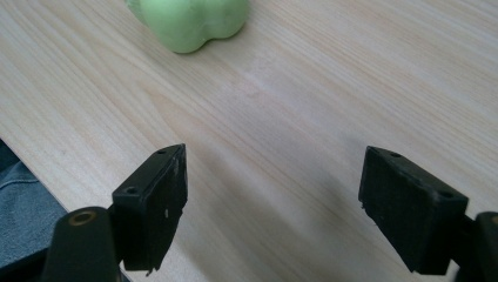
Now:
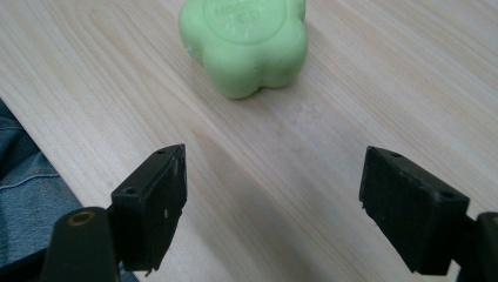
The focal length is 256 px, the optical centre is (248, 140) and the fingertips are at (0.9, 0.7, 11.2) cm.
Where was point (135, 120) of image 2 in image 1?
[88, 88]
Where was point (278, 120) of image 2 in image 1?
[232, 69]
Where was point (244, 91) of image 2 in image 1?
[188, 37]
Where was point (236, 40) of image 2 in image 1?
out of view
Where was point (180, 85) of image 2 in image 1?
[130, 49]
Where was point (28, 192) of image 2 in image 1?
[4, 196]
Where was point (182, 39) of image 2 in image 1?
out of view
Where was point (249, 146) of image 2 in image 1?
[205, 98]
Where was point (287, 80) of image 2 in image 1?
[234, 27]
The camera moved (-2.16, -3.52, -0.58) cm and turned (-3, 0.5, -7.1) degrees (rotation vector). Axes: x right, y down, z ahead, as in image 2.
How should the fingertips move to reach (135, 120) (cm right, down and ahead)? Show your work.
Match in image 1: (88, 88)
Lens distortion: small
Corrected for the turn = (88, 88) rotated by (3, -0.5, 7.1) degrees = (91, 54)
Shift in y = 54 - 120 = -66 px
Pixels from centre = 54 - 140 = -86 px
Depth = (focal length * move down - pixels from centre * move ahead) / shift = (256 * (-3.52) - (-86) * (-0.58)) / (-66) = (-901.12 - 49.88) / (-66) = -951 / (-66) = 14.4 cm
Right of the camera = (x - centre x) * depth / focal length = (135 - 248) * 14.4 / 256 = -6.4 cm
Down from the camera = (y - centre y) * depth / focal length = (120 - 140) * 14.4 / 256 = -1.1 cm
Offset = (right, down, depth) - fingertips = (-6.4, -1.1, 14.4) - (0.9, 0.7, 11.2) = (-7.3, -1.8, 3.2) cm
Between the fingers? no
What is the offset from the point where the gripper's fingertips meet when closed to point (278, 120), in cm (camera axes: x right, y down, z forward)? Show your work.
Match in image 1: (232, 69)
Lens distortion: small
Corrected for the turn = (232, 69) rotated by (3, -0.5, 7.1) degrees = (239, 53)
Shift in y = 53 - 120 = -67 px
Pixels from centre = 53 - 140 = -87 px
Depth = (focal length * move down - pixels from centre * move ahead) / shift = (256 * (-3.52) - (-87) * (-0.58)) / (-67) = (-901.12 - 50.46) / (-67) = -951.58 / (-67) = 14.2 cm
Right of the camera = (x - centre x) * depth / focal length = (278 - 248) * 14.2 / 256 = 1.7 cm
Down from the camera = (y - centre y) * depth / focal length = (120 - 140) * 14.2 / 256 = -1.1 cm
Offset = (right, down, depth) - fingertips = (1.7, -1.1, 14.2) - (0.9, 0.7, 11.2) = (0.8, -1.8, 3.0) cm
Between the fingers? no
